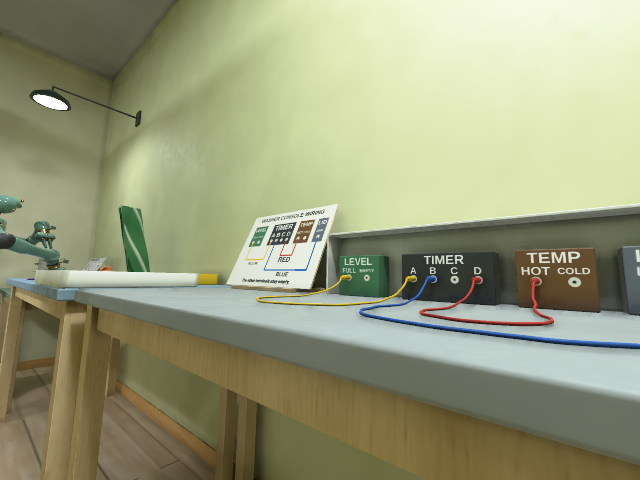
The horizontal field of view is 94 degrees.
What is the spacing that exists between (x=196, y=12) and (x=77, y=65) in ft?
6.231

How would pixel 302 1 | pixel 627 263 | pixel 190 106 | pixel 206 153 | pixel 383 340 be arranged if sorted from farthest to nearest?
pixel 190 106
pixel 206 153
pixel 302 1
pixel 627 263
pixel 383 340

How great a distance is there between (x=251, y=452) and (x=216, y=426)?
1.103ft

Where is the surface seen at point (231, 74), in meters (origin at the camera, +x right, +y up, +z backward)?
(-0.477, 0.892, -1.605)

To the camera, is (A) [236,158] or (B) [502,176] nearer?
(B) [502,176]

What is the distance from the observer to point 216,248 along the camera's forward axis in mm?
1510

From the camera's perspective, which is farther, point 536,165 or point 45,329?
point 45,329

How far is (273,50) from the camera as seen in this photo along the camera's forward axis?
4.530ft

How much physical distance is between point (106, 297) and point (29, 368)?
303.5 cm

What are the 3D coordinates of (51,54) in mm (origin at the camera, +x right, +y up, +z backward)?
(-2562, 1770, -2842)

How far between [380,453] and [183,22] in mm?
2748

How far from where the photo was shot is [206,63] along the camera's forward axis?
1.814 meters

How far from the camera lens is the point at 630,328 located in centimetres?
31.5

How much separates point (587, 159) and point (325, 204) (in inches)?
27.67

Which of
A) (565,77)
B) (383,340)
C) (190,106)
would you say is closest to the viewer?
(383,340)

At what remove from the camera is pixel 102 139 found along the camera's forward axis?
122.61 inches

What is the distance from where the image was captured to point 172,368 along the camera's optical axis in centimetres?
166.9

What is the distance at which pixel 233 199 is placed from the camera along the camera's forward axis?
1459mm

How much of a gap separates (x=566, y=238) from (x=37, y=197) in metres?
3.728

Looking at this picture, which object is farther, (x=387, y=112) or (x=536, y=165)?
(x=387, y=112)

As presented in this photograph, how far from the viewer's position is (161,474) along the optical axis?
126.6 centimetres

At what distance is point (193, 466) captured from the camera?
4.342ft

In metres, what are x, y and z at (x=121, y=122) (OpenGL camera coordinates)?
(-1.899, 1.124, -2.849)
